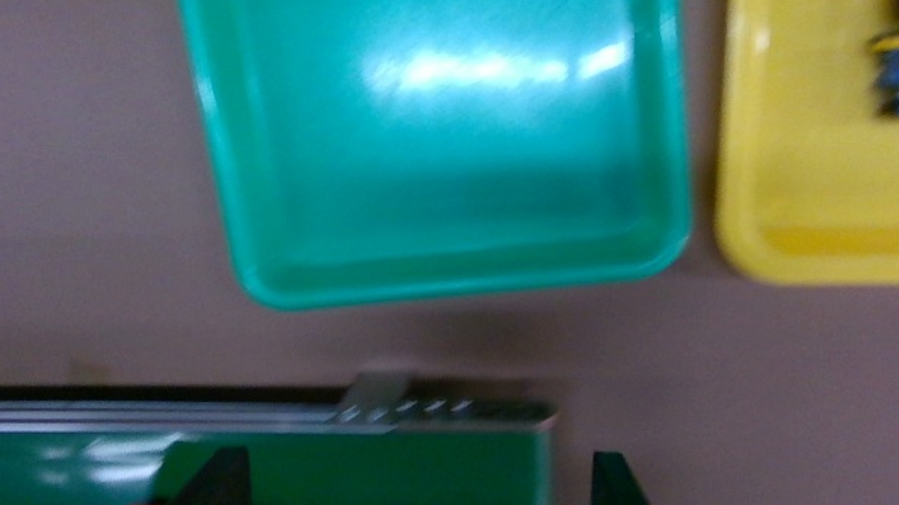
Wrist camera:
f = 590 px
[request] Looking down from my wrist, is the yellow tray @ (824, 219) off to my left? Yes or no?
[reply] no
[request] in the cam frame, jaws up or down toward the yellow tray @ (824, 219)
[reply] up
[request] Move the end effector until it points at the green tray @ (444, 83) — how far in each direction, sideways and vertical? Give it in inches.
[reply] right: 0, up: 5
